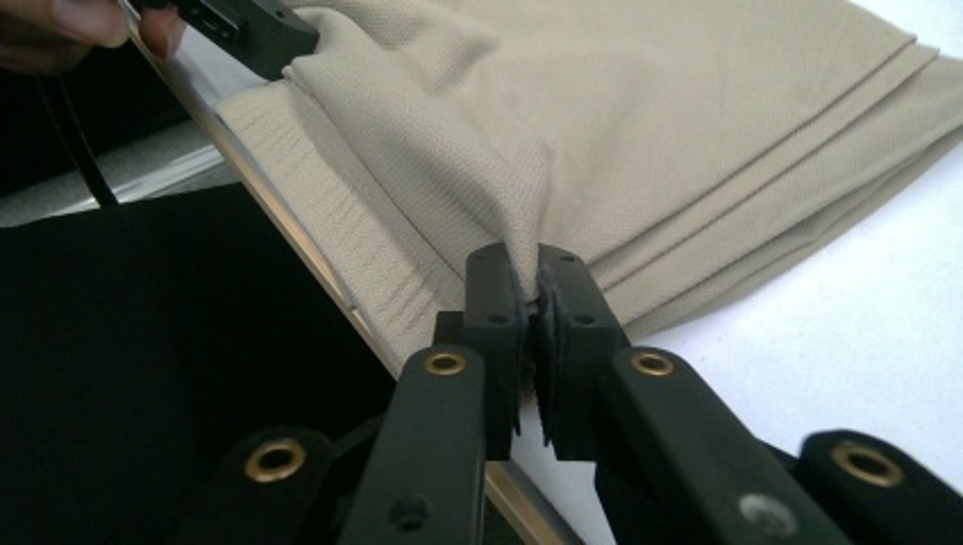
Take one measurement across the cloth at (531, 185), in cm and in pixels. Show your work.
Physical span ~ 18.5 cm
Opposite edges: (273, 185), (905, 185)
Span in the image = 905 - 273 = 632 px
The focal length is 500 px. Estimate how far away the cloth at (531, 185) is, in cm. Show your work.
Depth = focal length * physical span / span in the image = 500 * 18.5 / 632 = 14.6 cm
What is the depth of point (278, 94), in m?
0.149
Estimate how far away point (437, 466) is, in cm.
5.3
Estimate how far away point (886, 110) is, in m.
0.158
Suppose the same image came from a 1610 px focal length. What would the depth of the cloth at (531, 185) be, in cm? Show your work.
Depth = focal length * physical span / span in the image = 1610 * 18.5 / 632 = 47.1 cm
